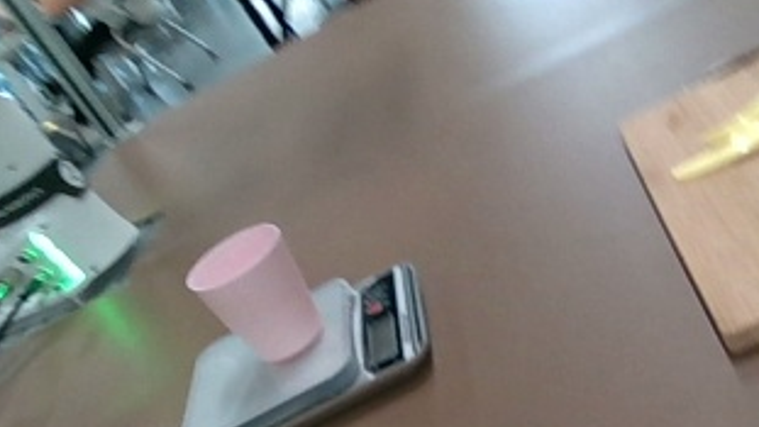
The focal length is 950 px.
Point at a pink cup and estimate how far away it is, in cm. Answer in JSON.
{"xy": [247, 279], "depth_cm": 66.2}
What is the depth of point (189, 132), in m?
1.575
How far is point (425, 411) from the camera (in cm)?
64.4
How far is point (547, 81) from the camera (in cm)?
100.6
